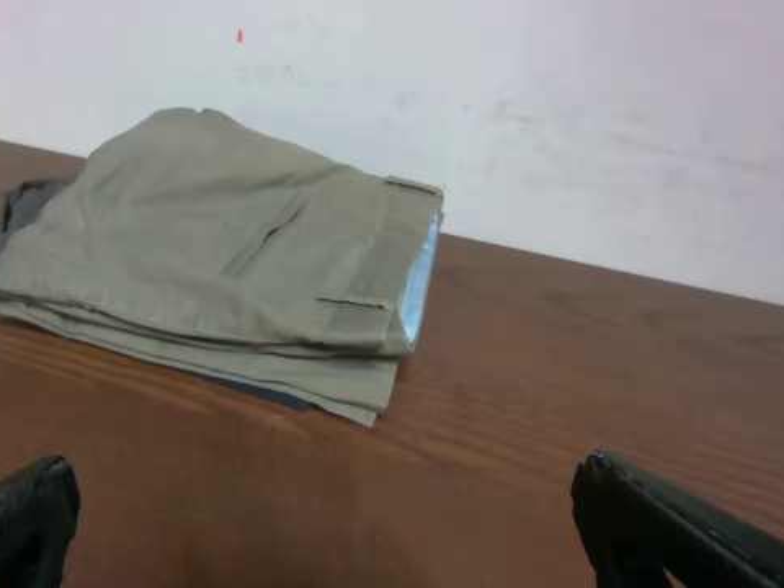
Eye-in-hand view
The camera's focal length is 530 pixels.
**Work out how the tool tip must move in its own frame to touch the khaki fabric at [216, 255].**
Left by 7.6 cm / down by 6.4 cm / forward by 26.9 cm.

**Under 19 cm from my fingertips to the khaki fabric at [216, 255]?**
No.

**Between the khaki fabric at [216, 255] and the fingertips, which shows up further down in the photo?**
The fingertips.

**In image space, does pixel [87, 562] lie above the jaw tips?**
No.

